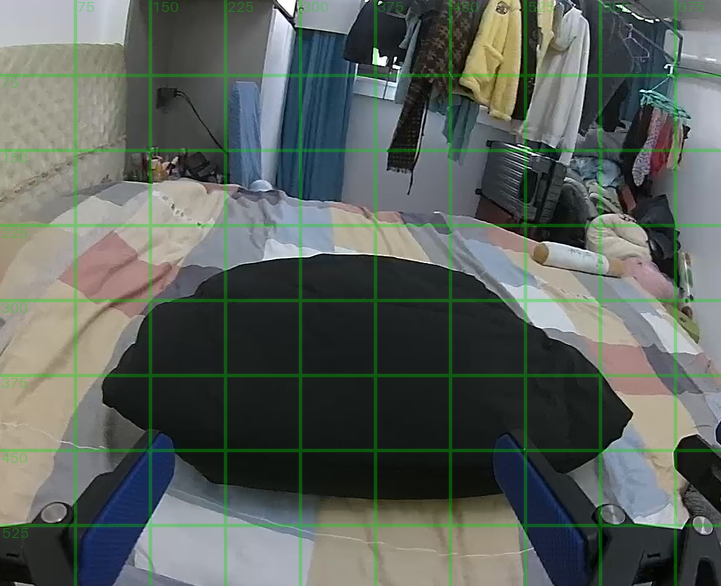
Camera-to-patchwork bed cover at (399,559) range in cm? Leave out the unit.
29

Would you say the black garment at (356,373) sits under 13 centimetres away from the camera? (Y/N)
N

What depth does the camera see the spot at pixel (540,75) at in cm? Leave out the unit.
143

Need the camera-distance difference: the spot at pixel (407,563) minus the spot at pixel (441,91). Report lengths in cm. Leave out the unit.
-97

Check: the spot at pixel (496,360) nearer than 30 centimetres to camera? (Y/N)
N

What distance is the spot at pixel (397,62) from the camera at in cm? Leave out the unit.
181

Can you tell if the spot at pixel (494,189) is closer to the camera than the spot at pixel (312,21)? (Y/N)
N

